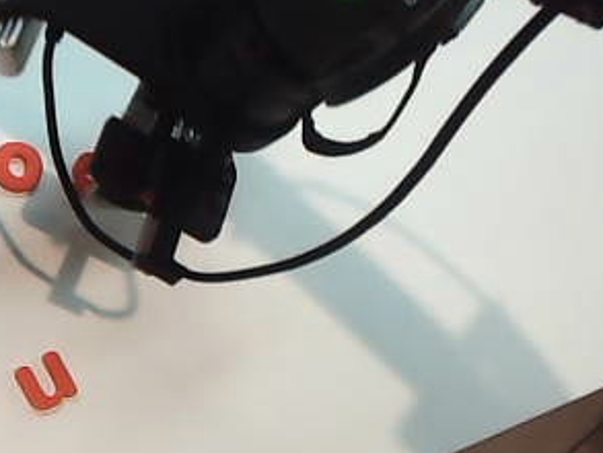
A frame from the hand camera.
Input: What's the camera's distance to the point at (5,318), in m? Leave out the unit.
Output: 0.419
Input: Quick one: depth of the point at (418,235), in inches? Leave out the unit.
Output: 21.6
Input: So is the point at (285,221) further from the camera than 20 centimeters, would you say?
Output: Yes
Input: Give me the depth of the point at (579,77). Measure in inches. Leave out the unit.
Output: 25.6
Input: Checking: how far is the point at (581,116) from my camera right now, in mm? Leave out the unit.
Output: 641
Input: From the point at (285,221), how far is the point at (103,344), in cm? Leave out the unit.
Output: 12.6
